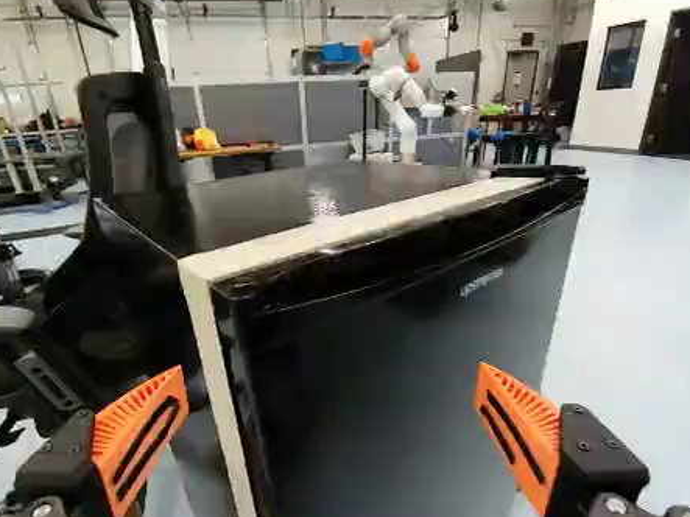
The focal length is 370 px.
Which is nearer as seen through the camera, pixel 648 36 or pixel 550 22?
pixel 648 36

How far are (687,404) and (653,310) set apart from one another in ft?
2.35

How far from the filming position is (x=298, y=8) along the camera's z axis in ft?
20.42

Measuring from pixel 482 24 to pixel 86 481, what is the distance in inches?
314.96

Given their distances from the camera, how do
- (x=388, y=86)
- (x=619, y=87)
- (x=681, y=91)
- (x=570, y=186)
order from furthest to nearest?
(x=619, y=87) → (x=681, y=91) → (x=388, y=86) → (x=570, y=186)

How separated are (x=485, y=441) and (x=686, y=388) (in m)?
1.32

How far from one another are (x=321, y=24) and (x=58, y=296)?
6.88 m

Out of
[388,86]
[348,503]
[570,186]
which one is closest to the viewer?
[348,503]

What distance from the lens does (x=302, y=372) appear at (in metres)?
0.22

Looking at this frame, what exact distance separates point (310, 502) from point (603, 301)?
210.8 cm

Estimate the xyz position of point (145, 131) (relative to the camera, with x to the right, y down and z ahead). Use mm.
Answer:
(-371, -234, 700)

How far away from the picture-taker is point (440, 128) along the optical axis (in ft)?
12.30

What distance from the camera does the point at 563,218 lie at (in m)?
0.43

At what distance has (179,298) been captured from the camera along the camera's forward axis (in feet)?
0.84

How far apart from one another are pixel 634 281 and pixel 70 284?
2554mm

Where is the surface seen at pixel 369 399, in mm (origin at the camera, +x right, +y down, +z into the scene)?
(19, 105, 267)

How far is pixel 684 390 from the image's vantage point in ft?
4.17

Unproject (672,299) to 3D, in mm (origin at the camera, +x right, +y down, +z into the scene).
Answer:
(1635, 213, 1885)

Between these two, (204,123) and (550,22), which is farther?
(550,22)

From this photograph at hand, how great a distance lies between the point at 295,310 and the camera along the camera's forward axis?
0.669 feet

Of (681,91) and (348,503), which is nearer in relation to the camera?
(348,503)

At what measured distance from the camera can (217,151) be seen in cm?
265.3

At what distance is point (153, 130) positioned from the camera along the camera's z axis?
2.317ft
